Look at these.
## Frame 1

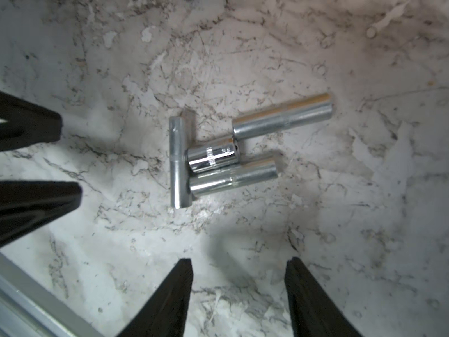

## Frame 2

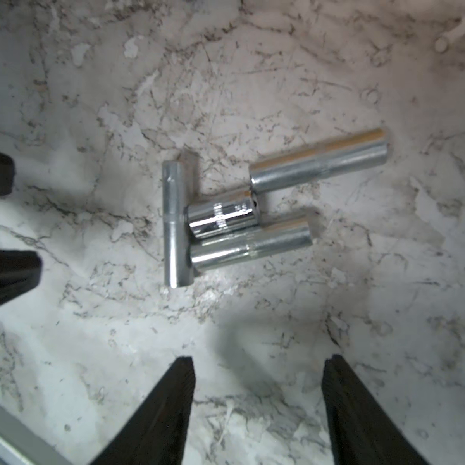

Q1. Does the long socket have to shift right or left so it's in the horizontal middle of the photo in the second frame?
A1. left

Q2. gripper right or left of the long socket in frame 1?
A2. left

